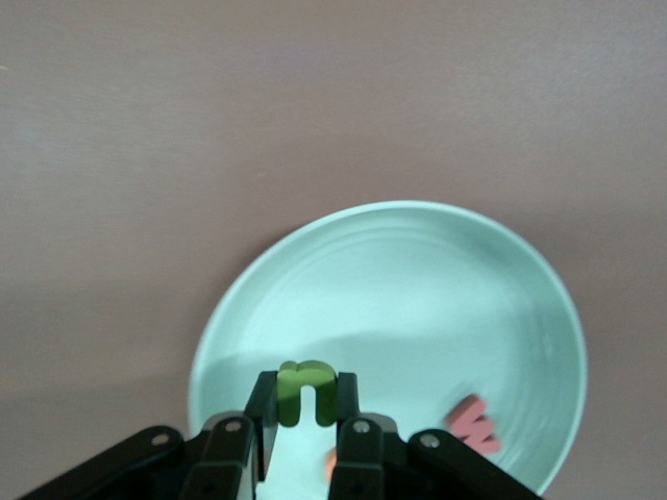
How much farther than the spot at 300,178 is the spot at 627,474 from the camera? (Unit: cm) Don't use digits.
five centimetres

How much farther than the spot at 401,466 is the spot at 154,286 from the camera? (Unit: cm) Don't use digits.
nine centimetres

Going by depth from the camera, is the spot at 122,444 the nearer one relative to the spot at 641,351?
yes

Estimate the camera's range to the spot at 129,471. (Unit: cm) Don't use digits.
ten centimetres

